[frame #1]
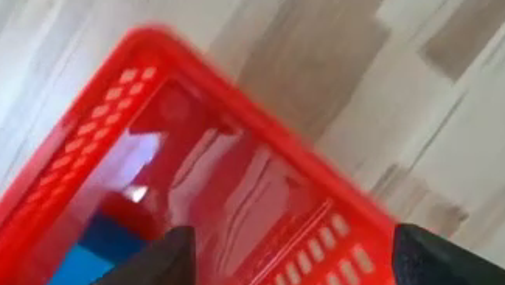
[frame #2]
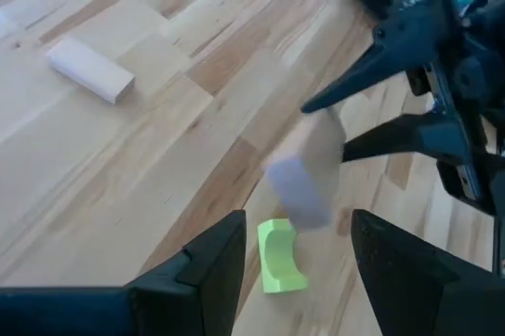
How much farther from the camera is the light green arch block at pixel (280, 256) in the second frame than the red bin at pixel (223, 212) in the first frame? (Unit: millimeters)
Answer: 69
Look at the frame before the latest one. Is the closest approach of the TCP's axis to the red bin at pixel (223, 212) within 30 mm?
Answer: no
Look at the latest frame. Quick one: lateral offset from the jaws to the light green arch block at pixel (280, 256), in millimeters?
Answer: left: 6
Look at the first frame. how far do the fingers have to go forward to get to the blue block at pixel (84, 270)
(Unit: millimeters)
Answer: 59
